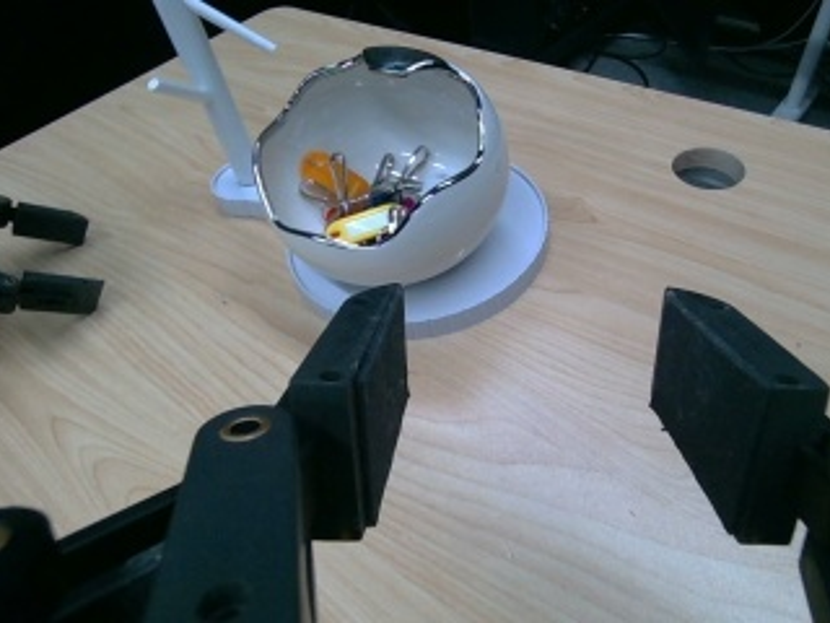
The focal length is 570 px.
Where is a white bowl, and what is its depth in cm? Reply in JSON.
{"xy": [385, 102], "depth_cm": 35.1}
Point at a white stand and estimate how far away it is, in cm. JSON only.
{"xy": [234, 188], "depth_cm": 40.8}
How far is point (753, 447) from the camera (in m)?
0.074
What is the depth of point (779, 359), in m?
0.077
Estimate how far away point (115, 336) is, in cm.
34.3
